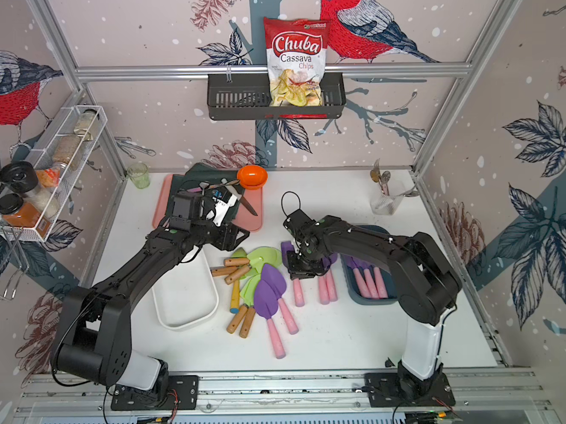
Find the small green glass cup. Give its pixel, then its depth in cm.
(138, 171), 118.0 cm
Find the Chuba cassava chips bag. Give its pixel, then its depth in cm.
(295, 49), 83.3 cm
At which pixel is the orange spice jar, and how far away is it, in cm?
(15, 211), 60.2 cm
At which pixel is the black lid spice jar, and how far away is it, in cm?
(20, 176), 62.9 cm
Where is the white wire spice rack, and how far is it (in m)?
(33, 216), 0.642 m
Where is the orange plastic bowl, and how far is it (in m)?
(250, 176), 1.150 m
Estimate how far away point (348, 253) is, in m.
0.65
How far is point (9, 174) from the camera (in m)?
0.63
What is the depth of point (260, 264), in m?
0.95
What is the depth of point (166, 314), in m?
0.87
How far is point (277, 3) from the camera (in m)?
0.84
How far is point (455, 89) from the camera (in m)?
1.00
